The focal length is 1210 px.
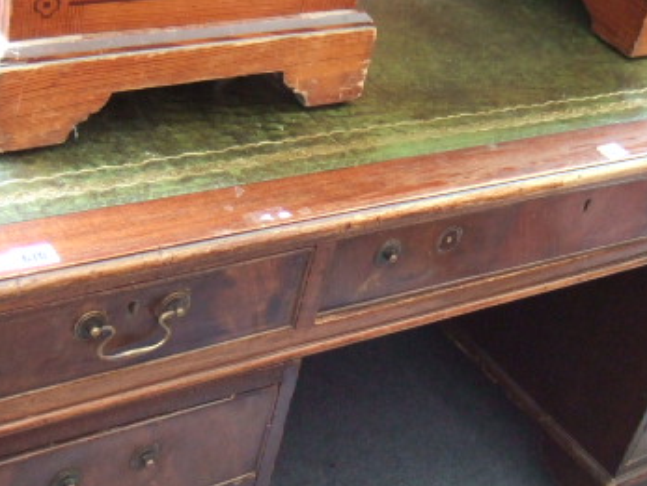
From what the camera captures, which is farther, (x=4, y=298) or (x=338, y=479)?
(x=338, y=479)

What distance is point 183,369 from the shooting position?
1141 mm

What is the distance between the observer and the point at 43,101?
1086 millimetres

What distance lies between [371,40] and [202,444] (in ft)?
1.50

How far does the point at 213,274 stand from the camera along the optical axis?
1.09m

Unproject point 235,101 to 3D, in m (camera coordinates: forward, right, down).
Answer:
(1.28, -0.09, -0.15)

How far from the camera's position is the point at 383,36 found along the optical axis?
1.50 meters

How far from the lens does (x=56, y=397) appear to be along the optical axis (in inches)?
41.9

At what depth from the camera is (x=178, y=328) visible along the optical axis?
1104mm

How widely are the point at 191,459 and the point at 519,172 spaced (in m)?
0.46

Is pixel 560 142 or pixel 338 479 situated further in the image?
pixel 338 479

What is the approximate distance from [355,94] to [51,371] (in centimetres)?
47

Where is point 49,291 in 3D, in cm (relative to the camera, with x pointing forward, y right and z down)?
(98, -22, 4)

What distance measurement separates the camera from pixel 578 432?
2026 mm

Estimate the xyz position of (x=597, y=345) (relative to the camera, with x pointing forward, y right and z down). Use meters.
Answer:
(1.97, 0.45, 0.17)

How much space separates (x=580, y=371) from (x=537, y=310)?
133 mm

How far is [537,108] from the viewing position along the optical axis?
4.66ft

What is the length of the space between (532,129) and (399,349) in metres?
1.09

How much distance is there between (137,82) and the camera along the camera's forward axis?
1.14 metres

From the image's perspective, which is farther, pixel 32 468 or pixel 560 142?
pixel 560 142

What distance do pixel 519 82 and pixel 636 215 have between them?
0.21 meters

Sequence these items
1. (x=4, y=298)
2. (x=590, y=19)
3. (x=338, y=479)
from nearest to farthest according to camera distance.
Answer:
(x=4, y=298), (x=590, y=19), (x=338, y=479)

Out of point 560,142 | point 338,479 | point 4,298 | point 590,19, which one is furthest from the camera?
point 338,479
